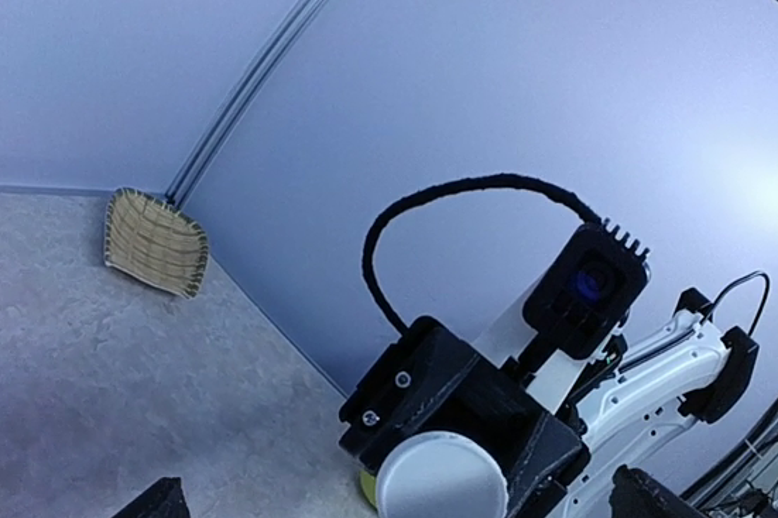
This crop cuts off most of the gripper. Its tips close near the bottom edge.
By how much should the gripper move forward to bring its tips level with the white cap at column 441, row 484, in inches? Measured along the approach axis, the fingertips are short of the white cap at column 441, row 484 by 0.3 inches.
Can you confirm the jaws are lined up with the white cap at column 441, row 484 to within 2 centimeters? yes
